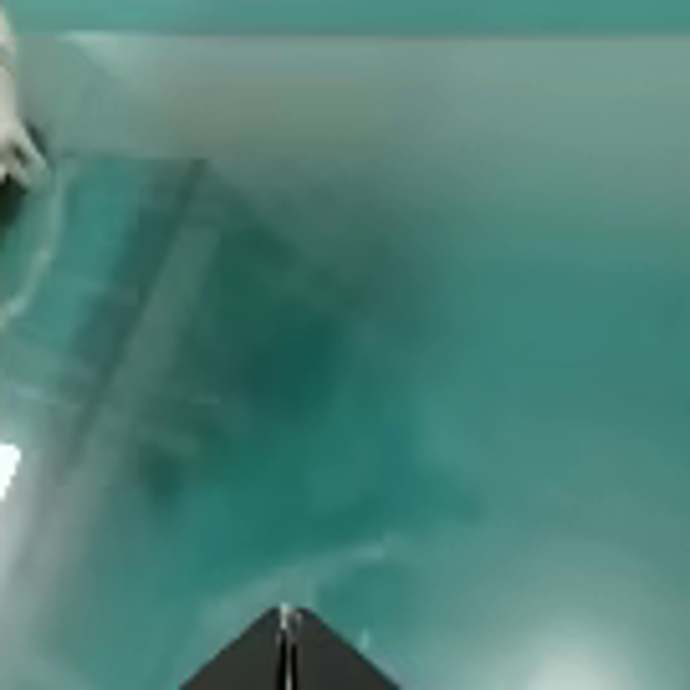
Input: Taking the point at (355,667) as the closer one, how much farther is the point at (79,600) in millimeters? Roughly is fine. Format: JSON
Output: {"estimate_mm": 472}
Input: Which one is deeper in the image, the point at (641,605) or the point at (345,426)? Format: JSON
Output: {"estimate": "point at (345,426)"}
Input: Depth of the point at (498,268) from the viewer in millimeters? Roughly is fine. Format: JSON
Output: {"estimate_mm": 569}
Input: Which is at less depth: the point at (84,339) or the point at (580,201)? Format: JSON
Output: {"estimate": "point at (580,201)"}
